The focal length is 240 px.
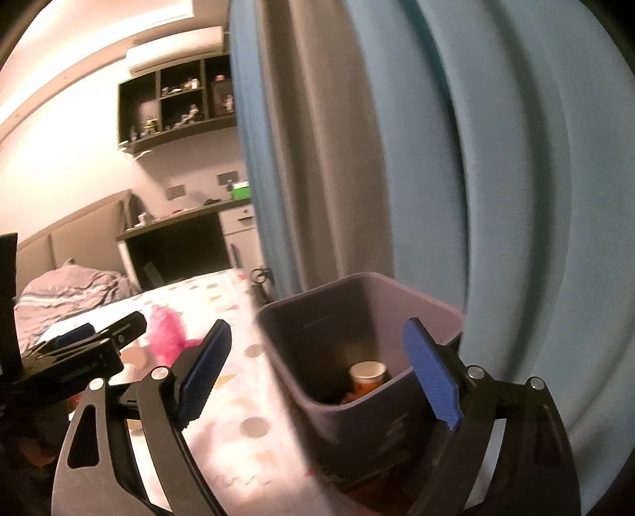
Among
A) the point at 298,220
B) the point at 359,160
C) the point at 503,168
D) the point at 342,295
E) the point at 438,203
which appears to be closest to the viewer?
the point at 503,168

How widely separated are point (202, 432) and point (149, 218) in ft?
5.568

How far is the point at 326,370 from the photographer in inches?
18.05

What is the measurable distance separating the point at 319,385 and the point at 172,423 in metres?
0.463

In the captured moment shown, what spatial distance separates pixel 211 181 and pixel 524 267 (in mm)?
2044

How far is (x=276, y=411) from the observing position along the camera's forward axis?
230 millimetres

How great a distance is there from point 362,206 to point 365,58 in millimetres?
246

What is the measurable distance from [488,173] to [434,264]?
0.159 m

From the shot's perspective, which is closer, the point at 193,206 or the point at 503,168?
the point at 503,168

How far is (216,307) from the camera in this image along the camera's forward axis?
0.491 meters

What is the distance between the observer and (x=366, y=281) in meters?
0.440

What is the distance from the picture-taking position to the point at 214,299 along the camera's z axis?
52.9 centimetres

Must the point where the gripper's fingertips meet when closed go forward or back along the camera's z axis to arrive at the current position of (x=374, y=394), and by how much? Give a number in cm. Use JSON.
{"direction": "forward", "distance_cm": 6.6}

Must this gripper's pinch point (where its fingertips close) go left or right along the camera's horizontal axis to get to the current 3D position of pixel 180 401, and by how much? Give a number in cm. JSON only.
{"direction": "left", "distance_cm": 4.6}

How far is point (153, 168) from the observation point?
1.568m

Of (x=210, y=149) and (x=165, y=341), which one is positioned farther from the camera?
(x=210, y=149)

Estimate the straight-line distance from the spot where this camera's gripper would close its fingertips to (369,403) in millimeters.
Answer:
128

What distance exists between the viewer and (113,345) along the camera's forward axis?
11.6 centimetres

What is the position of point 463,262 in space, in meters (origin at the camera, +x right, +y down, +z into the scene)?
(0.178, 0.003, 0.261)

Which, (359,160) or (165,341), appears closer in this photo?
(165,341)

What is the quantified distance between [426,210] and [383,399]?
227 millimetres

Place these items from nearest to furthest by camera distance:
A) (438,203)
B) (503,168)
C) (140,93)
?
(503,168), (438,203), (140,93)

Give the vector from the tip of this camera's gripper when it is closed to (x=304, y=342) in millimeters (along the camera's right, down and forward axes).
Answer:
(-23, 108, 291)

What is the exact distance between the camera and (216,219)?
141.4 centimetres

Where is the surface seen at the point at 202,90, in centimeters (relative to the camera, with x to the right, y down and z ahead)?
(-82.2, -122.8, 131.6)

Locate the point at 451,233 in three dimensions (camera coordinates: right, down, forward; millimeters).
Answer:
(161, -32, 261)

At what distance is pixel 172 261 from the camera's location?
157.0 cm
